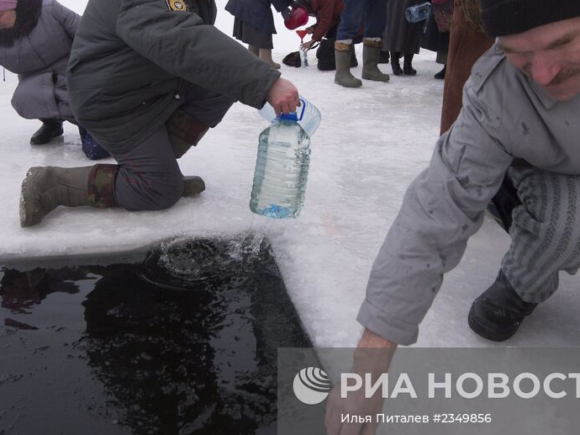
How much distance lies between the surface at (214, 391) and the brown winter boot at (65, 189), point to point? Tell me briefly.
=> roughly 0.87 m
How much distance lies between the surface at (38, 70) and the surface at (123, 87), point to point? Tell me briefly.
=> roughly 0.88 m
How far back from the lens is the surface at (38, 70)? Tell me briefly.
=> Close to 2.63 m.
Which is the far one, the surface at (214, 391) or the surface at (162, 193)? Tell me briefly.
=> The surface at (162, 193) is the farther one.
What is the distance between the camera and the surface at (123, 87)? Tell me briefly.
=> Looks like 1.90 m.
